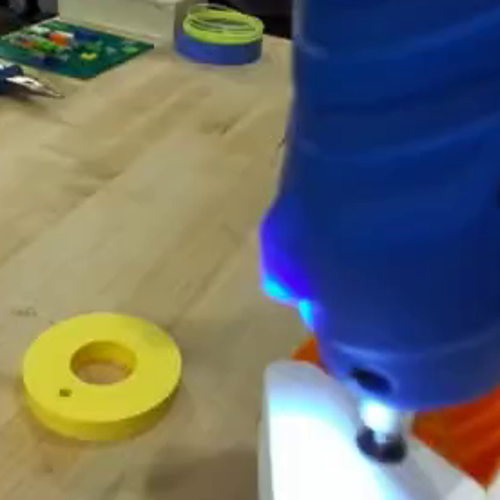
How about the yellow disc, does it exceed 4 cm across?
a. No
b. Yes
b

